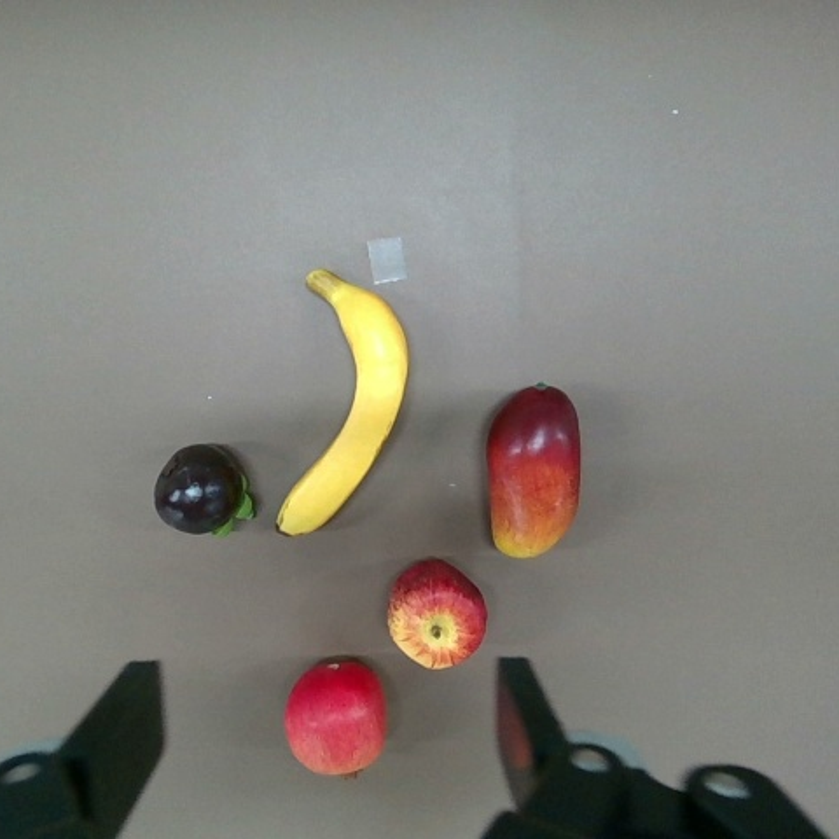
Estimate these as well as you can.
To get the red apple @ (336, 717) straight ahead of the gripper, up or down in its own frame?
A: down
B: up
A
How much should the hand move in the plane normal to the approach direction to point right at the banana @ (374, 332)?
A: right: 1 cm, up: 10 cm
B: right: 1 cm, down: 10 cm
A
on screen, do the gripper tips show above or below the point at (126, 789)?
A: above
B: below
A
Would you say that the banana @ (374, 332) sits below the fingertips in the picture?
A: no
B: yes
A
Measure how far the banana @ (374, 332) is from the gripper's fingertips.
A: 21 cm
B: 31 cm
B
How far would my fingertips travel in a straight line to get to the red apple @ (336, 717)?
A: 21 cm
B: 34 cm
B
